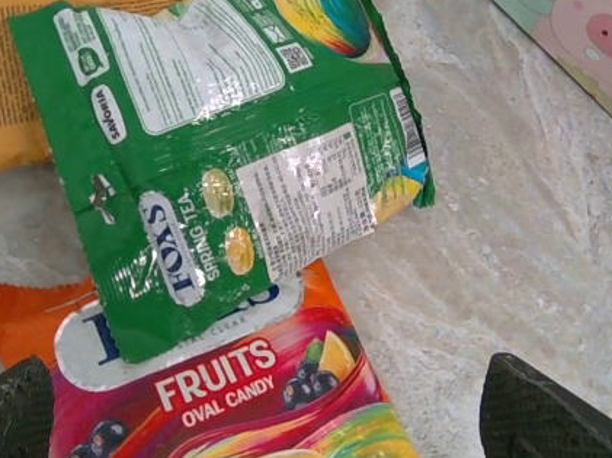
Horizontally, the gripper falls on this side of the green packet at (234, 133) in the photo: right
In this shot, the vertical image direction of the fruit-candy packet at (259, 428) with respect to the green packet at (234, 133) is down.
